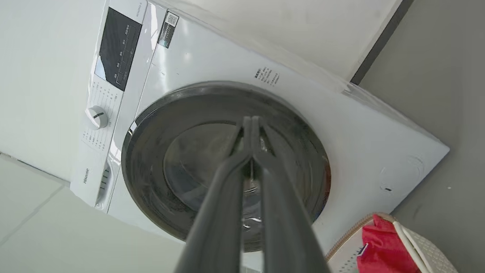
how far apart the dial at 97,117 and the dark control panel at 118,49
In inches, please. Approximately 6.7 inches.
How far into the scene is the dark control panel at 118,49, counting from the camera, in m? 0.457 meters, roughly.
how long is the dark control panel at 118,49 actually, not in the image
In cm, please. I make the dark control panel at 118,49 about 15.1 centimeters.
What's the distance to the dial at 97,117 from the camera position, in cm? Close to 50.6 centimeters.
